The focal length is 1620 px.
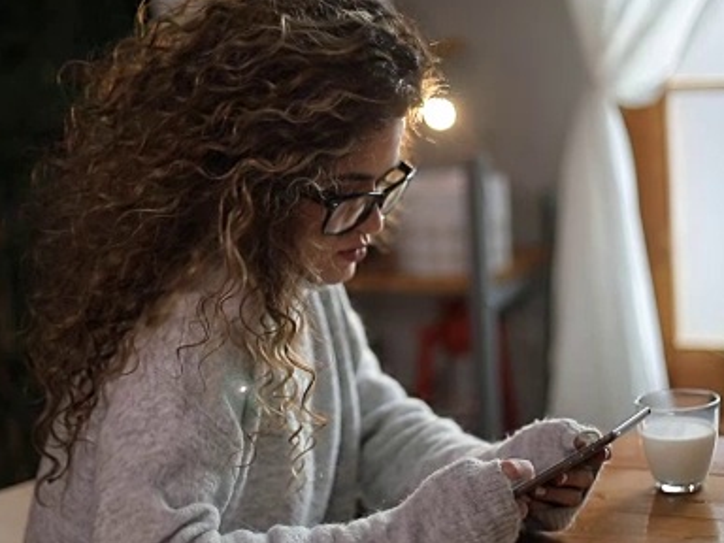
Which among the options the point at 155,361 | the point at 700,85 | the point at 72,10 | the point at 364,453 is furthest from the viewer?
the point at 72,10

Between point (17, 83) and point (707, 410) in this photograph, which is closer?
point (707, 410)

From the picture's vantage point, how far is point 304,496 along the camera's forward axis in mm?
1728

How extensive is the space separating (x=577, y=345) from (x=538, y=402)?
0.30 meters

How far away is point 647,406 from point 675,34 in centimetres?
109

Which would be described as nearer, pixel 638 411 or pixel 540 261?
pixel 638 411

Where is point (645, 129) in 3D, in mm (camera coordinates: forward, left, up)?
(2857, -500, 251)

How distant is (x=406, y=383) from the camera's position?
3181mm

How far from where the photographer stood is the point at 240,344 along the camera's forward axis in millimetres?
1578

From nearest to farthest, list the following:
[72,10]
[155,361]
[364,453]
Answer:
1. [155,361]
2. [364,453]
3. [72,10]

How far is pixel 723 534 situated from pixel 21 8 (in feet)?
7.18

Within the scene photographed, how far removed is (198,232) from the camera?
5.31 ft

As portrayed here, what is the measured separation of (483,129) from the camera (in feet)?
9.91

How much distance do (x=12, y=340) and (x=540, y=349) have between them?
3.73 feet

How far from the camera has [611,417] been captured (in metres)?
2.78

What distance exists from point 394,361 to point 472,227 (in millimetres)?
534

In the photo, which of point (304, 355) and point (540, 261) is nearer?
point (304, 355)

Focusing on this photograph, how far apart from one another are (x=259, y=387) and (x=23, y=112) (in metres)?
1.94

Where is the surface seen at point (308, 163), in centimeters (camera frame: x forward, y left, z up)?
(157, 5, 11)

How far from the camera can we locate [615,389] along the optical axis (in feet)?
9.10

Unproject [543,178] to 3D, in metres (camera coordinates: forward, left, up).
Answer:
(2.99, -0.34, 0.17)

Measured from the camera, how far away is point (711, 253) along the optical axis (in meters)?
2.88

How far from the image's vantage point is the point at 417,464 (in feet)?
6.08
